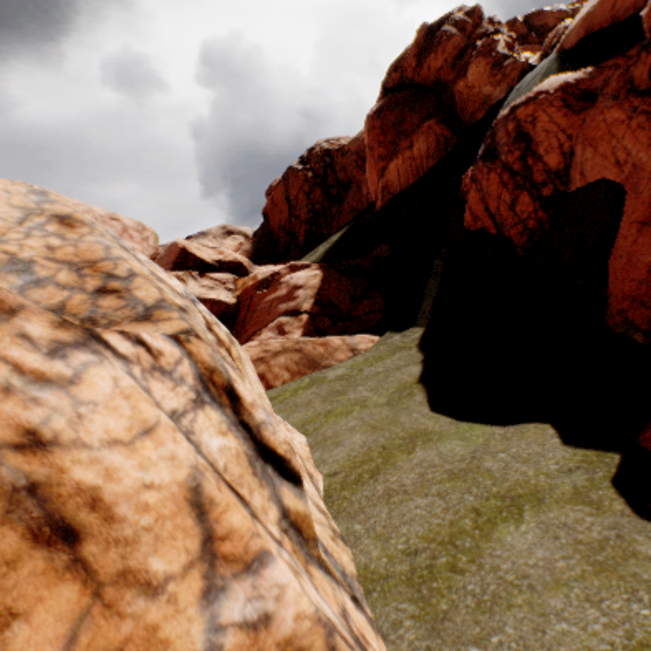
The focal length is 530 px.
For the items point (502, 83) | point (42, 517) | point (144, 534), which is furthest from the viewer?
point (502, 83)

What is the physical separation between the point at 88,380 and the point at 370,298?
748 inches

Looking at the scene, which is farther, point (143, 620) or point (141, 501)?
point (141, 501)

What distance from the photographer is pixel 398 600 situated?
6967mm

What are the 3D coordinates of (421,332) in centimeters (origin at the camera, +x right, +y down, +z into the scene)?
(337, 17, 1846)

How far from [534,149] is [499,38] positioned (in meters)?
15.1

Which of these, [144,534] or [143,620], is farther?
[144,534]

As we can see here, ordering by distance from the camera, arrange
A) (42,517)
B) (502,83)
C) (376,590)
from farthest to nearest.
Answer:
(502,83) → (376,590) → (42,517)

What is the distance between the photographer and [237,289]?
29.2m

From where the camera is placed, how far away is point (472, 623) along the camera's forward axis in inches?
248

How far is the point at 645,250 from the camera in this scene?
1174 centimetres

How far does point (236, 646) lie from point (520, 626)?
352 cm

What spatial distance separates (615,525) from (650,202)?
26.6 ft

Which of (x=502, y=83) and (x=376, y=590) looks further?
(x=502, y=83)

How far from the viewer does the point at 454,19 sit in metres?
29.8

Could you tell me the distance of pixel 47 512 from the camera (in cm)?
386

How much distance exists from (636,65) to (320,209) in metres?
37.7

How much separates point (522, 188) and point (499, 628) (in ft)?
42.7

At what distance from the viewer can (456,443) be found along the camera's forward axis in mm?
10585

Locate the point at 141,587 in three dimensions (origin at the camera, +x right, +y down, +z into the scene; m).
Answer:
(-1.35, 1.91, 4.00)

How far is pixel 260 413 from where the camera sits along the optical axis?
23.0 ft

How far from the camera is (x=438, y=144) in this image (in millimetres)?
30076

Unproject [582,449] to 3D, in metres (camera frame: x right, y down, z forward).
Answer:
(4.43, 2.11, 9.19)
